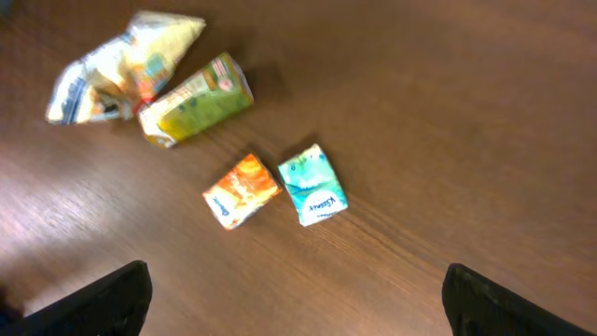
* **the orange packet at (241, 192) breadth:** 5 centimeters
